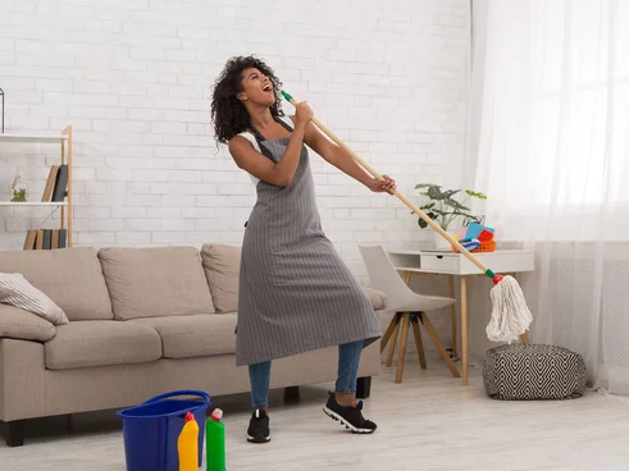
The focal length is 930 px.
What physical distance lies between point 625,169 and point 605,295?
0.64 metres

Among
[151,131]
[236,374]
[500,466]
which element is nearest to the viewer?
[500,466]

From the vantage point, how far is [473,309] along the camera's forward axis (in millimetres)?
5937

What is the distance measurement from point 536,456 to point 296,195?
1.32m

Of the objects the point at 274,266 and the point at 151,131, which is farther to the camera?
the point at 151,131

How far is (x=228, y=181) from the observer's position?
5.47 meters

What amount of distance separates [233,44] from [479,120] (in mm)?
1654

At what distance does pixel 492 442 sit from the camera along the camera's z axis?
366cm

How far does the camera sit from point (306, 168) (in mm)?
3673

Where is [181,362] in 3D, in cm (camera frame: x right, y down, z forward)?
(-58, 56, 407)

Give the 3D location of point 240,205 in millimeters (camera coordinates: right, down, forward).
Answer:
(-439, -178, 5500)

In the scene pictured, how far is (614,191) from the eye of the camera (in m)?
4.71

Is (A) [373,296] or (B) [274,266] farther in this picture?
(A) [373,296]

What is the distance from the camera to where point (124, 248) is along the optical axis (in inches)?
185

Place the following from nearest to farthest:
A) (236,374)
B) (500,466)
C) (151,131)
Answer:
(500,466)
(236,374)
(151,131)

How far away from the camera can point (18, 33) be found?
4.98 m

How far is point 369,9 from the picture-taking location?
5918 millimetres

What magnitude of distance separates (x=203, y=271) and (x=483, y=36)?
2423mm

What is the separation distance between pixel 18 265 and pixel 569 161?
2887mm

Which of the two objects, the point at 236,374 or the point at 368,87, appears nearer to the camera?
the point at 236,374

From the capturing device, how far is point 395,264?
5.93 meters

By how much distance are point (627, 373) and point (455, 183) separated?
1941mm

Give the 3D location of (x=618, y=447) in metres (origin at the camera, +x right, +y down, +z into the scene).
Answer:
(1.15, 0.80, 3.56)
